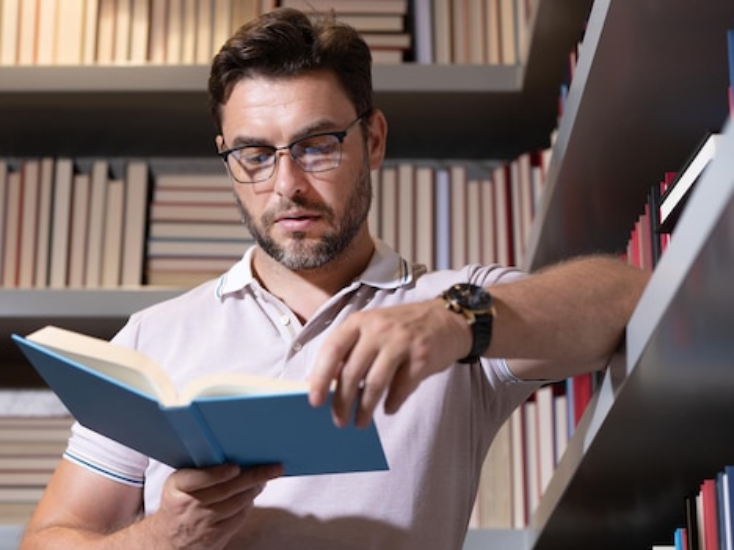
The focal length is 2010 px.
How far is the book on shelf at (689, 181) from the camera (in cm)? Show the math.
Endpoints: (715, 133), (658, 231)
Physical span ~ 11.6 cm
Span in pixels = sqrt((715 - 658)**2 + (231 - 133)**2) = 113 px
Distance from the camera = focal length * physical span / span in pixels = 2010 * 11.6 / 113 = 206.3 cm
